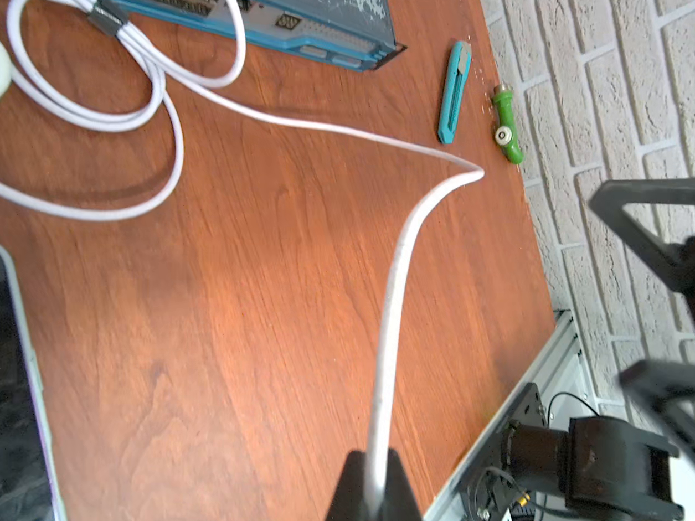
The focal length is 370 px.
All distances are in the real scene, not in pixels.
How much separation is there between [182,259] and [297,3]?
171 mm

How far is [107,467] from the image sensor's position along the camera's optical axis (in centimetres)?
19.0

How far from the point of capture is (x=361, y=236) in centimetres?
32.1

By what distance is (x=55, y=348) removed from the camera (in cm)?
18.2

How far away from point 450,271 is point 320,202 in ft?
0.602

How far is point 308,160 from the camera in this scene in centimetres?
29.2

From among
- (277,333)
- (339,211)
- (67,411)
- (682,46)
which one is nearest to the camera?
(67,411)

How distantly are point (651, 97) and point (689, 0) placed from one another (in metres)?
0.107

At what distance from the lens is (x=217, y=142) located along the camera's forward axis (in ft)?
0.804

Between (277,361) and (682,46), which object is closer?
(277,361)

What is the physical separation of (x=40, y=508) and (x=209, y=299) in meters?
0.108

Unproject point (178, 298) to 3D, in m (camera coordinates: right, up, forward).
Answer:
(-0.095, -0.020, 0.220)

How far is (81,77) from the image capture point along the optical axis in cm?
20.1

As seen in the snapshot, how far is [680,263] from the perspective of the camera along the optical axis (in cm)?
17.9

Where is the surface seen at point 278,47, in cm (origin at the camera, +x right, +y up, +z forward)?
(-5.1, 15.0, 28.1)

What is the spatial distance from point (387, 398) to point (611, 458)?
1.181ft

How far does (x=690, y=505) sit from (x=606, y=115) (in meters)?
0.461

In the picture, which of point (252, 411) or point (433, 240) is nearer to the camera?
point (252, 411)

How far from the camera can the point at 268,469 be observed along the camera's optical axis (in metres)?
0.243

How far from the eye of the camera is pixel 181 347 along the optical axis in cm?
21.8

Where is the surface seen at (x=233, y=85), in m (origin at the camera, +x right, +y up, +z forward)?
(-0.077, 0.111, 0.257)

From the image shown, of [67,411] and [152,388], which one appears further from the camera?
[152,388]

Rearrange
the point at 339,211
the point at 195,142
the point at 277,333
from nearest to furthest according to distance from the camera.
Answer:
the point at 195,142
the point at 277,333
the point at 339,211
